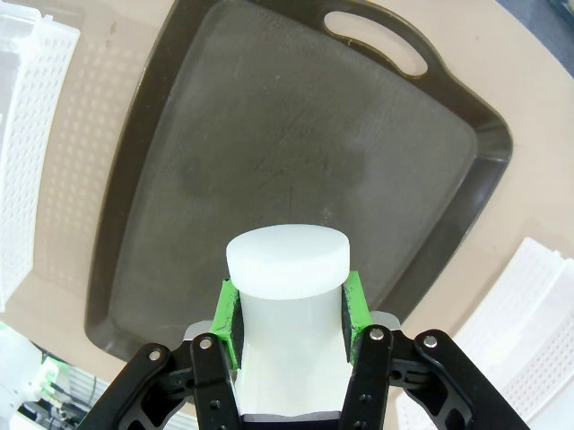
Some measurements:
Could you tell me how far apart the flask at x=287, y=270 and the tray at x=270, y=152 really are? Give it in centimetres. 15.1cm
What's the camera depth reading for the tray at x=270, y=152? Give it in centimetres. 25.0cm
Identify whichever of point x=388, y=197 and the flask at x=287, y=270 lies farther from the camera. point x=388, y=197
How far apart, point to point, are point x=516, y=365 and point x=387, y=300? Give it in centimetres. 29.0cm
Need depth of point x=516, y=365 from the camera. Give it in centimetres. 36.7cm
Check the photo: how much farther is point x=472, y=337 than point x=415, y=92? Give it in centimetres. 7.3cm
